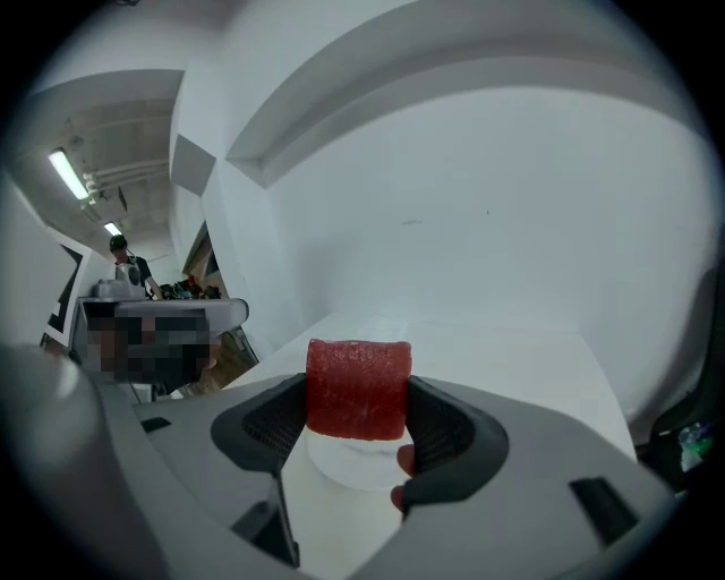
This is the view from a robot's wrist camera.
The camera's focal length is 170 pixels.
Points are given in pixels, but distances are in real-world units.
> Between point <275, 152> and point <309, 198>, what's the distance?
278mm
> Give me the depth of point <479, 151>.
253mm
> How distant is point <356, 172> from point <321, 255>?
294mm
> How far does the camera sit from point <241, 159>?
511mm
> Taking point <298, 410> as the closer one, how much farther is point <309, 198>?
428mm
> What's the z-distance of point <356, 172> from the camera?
408mm
